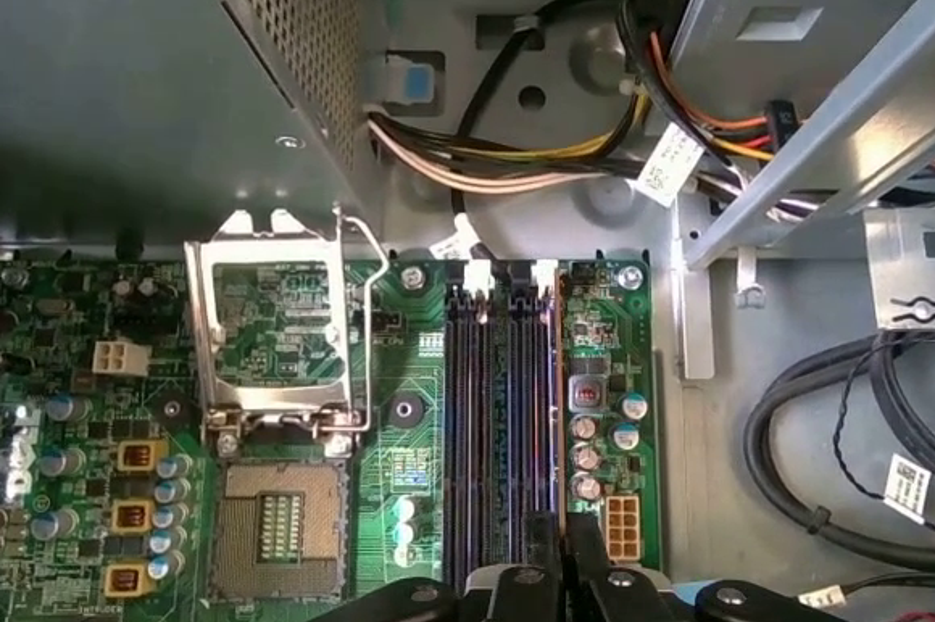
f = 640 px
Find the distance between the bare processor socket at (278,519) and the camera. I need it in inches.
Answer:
7.8
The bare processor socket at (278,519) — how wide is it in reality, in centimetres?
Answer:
4.0
